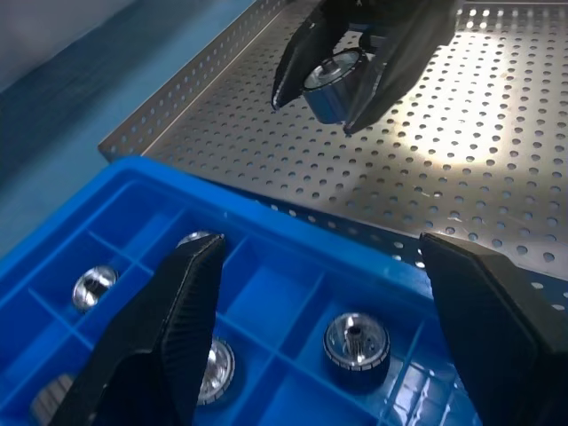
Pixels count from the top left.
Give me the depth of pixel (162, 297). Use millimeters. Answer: The camera is 69 mm from pixel (162, 297).
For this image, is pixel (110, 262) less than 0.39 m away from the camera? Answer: Yes
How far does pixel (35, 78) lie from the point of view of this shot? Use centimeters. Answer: 53.7 cm or so.
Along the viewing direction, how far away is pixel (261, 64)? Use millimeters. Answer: About 452 mm.
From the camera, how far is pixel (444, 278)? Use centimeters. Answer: Around 9.0 cm.
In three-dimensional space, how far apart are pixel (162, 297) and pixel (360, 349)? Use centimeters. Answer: I'd say 13.4 cm.
